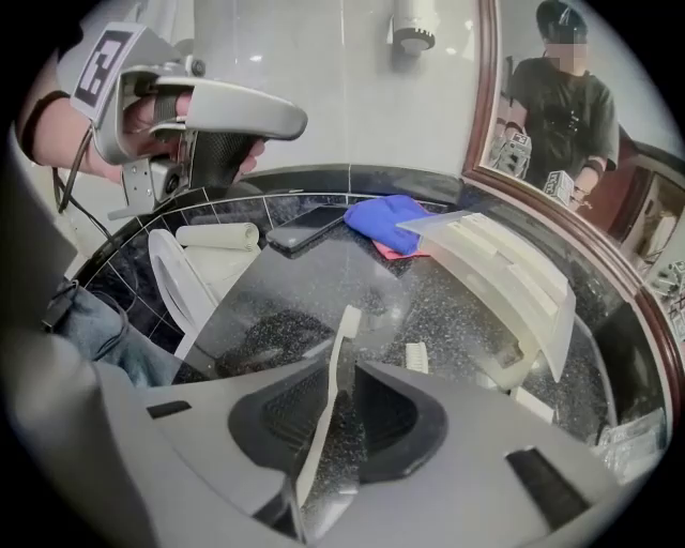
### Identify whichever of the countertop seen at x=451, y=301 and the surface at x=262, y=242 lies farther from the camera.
The surface at x=262, y=242 is the more distant one.

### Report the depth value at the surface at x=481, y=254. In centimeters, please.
About 15.7 centimeters.

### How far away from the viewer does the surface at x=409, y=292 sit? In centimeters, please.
18.4 centimeters, roughly.

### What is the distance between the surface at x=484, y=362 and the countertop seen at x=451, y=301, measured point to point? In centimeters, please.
I'd say 7.8 centimeters.

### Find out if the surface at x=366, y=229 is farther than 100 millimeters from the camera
Yep

